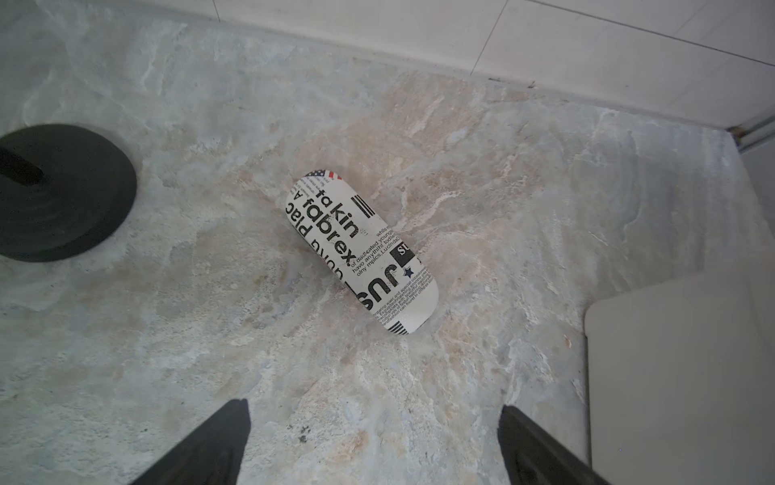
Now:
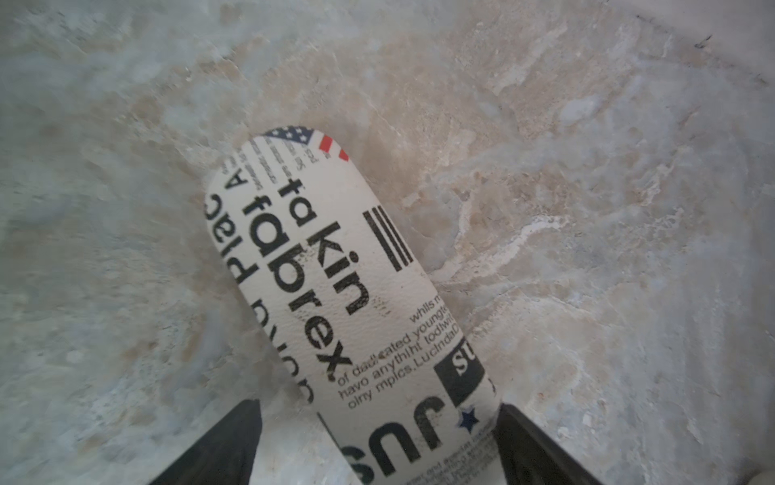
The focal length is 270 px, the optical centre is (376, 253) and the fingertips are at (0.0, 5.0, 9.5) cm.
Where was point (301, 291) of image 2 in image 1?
[331, 232]
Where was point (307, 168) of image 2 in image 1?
[325, 185]
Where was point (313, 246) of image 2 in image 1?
[333, 214]
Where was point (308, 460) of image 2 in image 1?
[345, 320]
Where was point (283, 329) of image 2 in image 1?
[325, 249]
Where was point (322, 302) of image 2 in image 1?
[340, 235]
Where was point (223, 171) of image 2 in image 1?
[291, 193]
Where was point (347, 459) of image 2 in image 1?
[360, 301]
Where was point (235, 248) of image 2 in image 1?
[302, 221]
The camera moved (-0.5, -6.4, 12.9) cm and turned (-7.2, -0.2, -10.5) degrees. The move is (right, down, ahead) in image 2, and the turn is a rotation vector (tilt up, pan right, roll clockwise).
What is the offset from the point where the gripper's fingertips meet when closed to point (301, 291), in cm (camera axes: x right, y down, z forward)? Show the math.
Same point in image 1: (331, 232)
Lens distortion: small
Corrected for the turn = (331, 232) rotated by (7.2, 0.2, 10.5) degrees = (339, 190)
Shift in y = 190 - 291 = -101 px
Pixels from centre = 190 - 253 = -63 px
Depth = (focal length * move down - pixels from centre * move ahead) / shift = (270 * (-6.4) - (-63) * 12.9) / (-101) = (-1728 - (-812.7)) / (-101) = -915.3 / (-101) = 9.1 cm
Right of the camera = (x - centre x) * depth / focal length = (301 - 376) * 9.1 / 270 = -2.5 cm
Down from the camera = (y - centre y) * depth / focal length = (291 - 253) * 9.1 / 270 = 1.3 cm
Offset = (right, down, depth) - fingertips = (-2.5, 1.3, 9.1) - (0.0, 5.0, 9.5) = (-2.5, -3.7, -0.4) cm
Would the fingertips close on that exact spot? no
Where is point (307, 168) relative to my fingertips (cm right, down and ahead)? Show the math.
Same point in image 1: (325, 185)
Lens distortion: small
Corrected for the turn = (325, 185) rotated by (7.2, 0.2, 10.5) degrees = (341, 139)
Shift in x = 341 - 307 = 34 px
Pixels from centre = 341 - 376 = -35 px
Depth = (focal length * move right - pixels from centre * move ahead) / shift = (270 * (-0.5) - (-35) * 12.9) / 34 = (-135 - (-451.5)) / 34 = 316.5 / 34 = 9.3 cm
Right of the camera = (x - centre x) * depth / focal length = (307 - 376) * 9.3 / 270 = -2.4 cm
Down from the camera = (y - centre y) * depth / focal length = (168 - 253) * 9.3 / 270 = -2.9 cm
Offset = (right, down, depth) - fingertips = (-2.4, -2.9, 9.3) - (0.0, 5.0, 9.5) = (-2.4, -7.9, -0.2) cm
Would the fingertips close on that exact spot? no
